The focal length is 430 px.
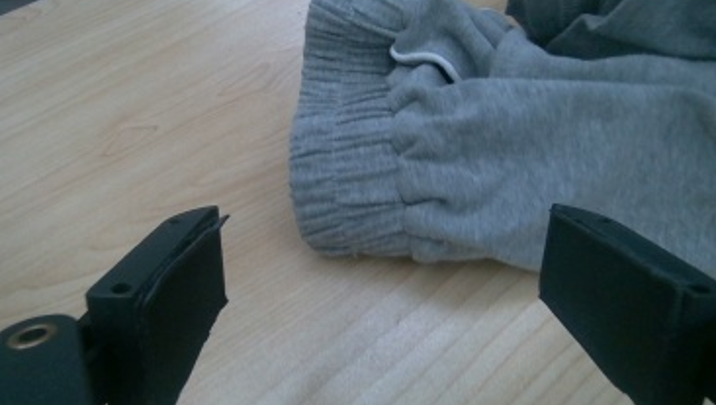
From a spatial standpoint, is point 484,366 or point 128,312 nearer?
point 128,312

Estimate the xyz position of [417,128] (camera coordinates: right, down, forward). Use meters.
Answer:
(0.021, -0.026, 0.153)

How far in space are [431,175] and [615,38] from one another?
11.1 cm

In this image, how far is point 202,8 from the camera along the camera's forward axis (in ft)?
0.938

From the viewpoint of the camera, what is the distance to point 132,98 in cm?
23.9

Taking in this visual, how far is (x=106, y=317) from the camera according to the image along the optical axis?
0.064 metres

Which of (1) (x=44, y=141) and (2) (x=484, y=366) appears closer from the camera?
(2) (x=484, y=366)

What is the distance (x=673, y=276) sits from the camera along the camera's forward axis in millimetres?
68

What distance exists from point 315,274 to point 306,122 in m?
0.062

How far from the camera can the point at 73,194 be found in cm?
20.3

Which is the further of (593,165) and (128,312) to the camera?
(593,165)

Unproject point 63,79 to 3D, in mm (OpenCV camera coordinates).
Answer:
(-182, -76, 252)

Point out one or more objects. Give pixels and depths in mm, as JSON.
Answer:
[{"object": "cuff", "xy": [353, 167], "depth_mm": 156}]

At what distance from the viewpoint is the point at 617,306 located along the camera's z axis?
7.7cm

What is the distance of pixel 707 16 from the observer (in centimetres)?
17.3

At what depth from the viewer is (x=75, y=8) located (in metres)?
0.296

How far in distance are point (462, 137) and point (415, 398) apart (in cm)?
9.2
